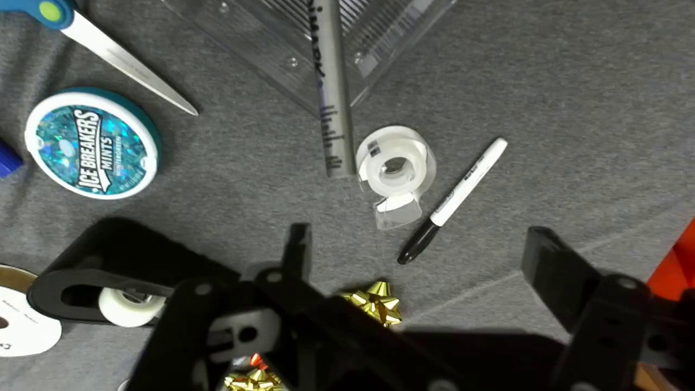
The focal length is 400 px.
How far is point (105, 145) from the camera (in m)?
0.255
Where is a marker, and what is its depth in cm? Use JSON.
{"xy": [423, 237], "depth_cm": 34.1}
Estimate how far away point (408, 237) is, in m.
0.354
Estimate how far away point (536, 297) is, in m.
0.424
